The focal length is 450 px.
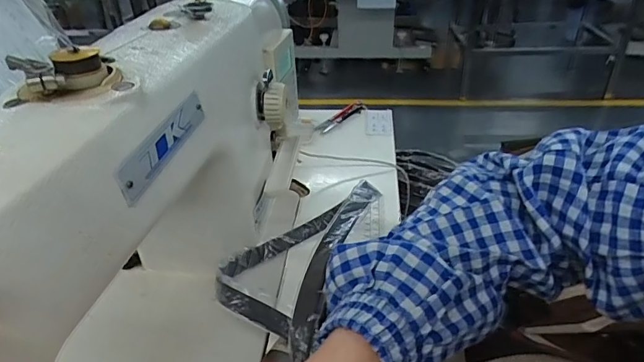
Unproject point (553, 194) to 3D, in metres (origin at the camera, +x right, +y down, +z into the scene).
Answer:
(0.140, 0.008, 0.273)

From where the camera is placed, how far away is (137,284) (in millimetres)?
421

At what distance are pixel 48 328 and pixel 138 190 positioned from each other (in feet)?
0.26

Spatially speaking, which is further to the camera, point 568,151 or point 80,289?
point 568,151

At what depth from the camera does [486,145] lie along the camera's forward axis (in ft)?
7.29

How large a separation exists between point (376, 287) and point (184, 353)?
20.4 cm

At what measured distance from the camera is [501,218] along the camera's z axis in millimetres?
262

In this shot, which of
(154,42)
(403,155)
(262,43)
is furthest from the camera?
(403,155)

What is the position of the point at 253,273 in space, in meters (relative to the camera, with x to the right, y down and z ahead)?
(-0.064, 0.086, 0.420)

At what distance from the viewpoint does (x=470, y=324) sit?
0.771 feet

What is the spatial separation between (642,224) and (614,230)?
14 millimetres

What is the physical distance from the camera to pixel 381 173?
56.7 cm

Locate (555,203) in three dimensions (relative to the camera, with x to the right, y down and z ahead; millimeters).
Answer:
(141, 13, 272)

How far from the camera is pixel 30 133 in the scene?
19.8 centimetres

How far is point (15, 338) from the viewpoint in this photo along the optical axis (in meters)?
0.16

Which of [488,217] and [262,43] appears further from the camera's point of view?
[262,43]

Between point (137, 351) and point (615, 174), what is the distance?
360 mm

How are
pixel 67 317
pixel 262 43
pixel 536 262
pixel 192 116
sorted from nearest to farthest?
pixel 67 317
pixel 536 262
pixel 192 116
pixel 262 43

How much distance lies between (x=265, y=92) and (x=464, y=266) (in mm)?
250

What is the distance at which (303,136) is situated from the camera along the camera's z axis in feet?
2.12

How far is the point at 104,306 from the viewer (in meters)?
0.40

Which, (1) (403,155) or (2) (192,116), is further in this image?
(1) (403,155)

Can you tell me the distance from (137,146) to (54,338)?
100 mm
